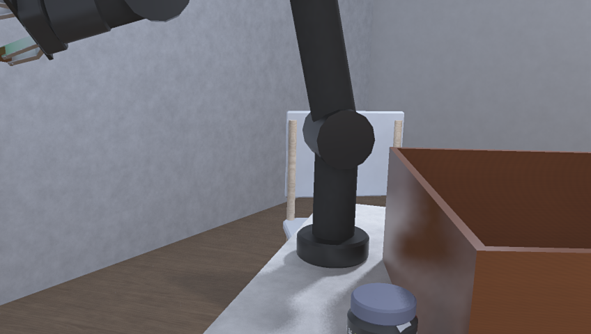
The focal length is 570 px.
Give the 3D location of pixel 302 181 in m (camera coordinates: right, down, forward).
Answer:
(0.023, 0.051, 2.030)

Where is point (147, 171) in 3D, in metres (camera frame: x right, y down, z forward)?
(-0.740, 0.023, 2.858)

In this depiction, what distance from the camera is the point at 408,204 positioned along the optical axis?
2.206 ft

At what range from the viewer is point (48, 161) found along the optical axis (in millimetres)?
2413

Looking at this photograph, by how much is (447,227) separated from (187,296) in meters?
2.105

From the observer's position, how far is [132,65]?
268.5cm

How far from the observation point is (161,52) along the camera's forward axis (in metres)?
2.815

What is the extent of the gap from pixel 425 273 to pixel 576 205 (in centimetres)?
36.8

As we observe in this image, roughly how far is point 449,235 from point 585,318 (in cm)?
11.9

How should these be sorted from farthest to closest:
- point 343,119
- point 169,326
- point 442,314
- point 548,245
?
point 169,326 → point 548,245 → point 343,119 → point 442,314

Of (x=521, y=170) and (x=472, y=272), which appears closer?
(x=472, y=272)

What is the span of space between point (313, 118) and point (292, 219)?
1270 millimetres

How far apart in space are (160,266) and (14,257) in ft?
2.159

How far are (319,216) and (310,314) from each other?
180mm

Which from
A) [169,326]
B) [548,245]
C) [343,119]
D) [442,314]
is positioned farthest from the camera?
[169,326]

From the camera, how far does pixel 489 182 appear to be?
0.813 meters

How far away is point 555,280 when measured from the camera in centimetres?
42.6

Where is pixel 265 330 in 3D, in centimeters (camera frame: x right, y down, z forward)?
(-3.4, 18.2, 63.7)

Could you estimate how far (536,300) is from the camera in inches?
16.93

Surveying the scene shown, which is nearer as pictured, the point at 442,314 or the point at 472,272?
the point at 472,272

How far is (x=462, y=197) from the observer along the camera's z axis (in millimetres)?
818

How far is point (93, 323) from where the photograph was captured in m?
2.213

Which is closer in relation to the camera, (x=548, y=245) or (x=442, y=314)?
(x=442, y=314)
